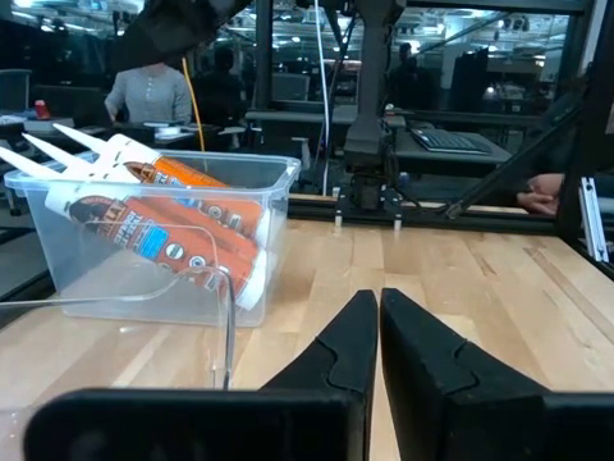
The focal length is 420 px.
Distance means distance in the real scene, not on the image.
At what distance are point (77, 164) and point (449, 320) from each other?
0.427m

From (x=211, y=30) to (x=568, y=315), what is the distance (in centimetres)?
49.6

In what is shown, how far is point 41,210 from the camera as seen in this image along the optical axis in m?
0.403

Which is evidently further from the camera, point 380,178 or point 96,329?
point 380,178

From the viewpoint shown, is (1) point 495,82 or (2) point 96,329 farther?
(1) point 495,82

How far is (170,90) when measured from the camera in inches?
102.86

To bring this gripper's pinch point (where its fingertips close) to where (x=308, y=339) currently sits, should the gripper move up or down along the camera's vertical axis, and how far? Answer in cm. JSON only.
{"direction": "down", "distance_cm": 9.0}

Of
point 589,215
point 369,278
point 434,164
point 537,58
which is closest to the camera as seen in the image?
point 369,278

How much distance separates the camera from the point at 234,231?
0.392m

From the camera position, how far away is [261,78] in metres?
1.292

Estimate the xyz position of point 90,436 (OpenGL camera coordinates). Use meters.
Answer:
(-0.019, -0.018, -0.037)

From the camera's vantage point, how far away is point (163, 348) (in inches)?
15.72

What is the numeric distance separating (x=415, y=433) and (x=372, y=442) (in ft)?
0.831

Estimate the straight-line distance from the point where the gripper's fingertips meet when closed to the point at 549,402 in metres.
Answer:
0.075

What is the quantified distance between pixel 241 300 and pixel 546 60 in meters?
3.088

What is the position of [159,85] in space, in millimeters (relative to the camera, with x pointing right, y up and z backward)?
(-884, 875, -2579)

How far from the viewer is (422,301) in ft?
1.632

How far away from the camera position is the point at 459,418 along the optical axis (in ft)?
0.169

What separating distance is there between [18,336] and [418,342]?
1.507ft

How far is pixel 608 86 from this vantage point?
624 millimetres

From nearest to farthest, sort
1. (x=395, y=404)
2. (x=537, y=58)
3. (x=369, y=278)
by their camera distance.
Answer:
(x=395, y=404)
(x=369, y=278)
(x=537, y=58)

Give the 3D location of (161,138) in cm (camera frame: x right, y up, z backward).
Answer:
(-70.3, 44.6, -208.8)

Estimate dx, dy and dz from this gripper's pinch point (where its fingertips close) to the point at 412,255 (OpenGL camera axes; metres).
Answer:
(0.146, -0.019, -0.528)

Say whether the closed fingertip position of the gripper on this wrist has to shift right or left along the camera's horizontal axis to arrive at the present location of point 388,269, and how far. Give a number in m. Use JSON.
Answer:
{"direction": "right", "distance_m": 0.098}

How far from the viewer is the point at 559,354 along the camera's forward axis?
15.83 inches

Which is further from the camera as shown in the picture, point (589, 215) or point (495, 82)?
point (495, 82)

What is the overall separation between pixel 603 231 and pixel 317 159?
756mm
